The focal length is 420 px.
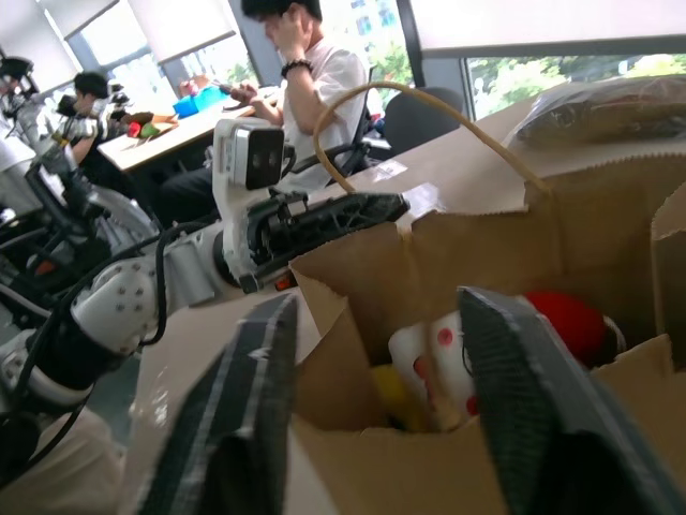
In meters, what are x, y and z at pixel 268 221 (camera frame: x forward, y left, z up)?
(0.281, 0.046, 0.024)

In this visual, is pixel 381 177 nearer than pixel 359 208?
No

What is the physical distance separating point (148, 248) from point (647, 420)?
326mm

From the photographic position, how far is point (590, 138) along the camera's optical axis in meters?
0.540

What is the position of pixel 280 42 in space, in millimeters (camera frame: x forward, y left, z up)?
(1169, 159, 598)

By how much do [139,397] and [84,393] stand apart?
9.1 centimetres

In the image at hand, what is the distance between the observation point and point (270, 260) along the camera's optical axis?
284 millimetres

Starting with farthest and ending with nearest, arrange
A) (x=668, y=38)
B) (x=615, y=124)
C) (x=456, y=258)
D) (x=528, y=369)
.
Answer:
(x=668, y=38) > (x=615, y=124) > (x=456, y=258) > (x=528, y=369)

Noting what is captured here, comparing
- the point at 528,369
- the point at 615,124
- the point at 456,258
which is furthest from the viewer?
the point at 615,124

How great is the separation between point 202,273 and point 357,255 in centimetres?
13.1

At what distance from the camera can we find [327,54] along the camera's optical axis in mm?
1143

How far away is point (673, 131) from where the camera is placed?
487 millimetres

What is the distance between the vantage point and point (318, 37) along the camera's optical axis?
1.231 metres

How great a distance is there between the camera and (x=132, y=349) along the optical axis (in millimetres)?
326

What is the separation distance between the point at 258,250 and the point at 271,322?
0.205m

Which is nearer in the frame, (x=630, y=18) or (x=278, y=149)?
(x=278, y=149)

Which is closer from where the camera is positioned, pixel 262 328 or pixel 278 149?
pixel 262 328

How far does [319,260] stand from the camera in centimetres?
25.7

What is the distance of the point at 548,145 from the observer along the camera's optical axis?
22.05 inches

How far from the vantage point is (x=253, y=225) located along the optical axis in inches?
11.00

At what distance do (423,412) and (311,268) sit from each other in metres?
0.107

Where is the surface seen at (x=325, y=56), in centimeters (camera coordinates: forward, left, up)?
(114.6, 3.2, 54.7)

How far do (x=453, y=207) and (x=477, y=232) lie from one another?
0.879 feet
